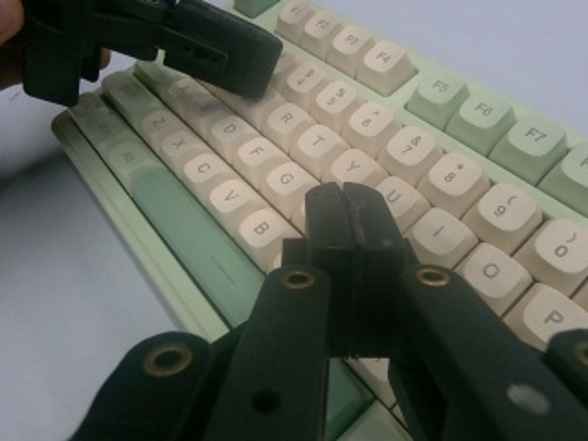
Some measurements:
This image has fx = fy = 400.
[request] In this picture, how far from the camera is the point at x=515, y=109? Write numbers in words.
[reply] Thirteen centimetres
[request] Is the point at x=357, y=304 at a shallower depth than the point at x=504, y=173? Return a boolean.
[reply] True
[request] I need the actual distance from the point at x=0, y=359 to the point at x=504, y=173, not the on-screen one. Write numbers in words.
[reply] Twenty centimetres
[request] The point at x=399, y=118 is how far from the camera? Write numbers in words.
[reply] Fifteen centimetres
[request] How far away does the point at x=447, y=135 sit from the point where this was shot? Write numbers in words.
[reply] Fourteen centimetres
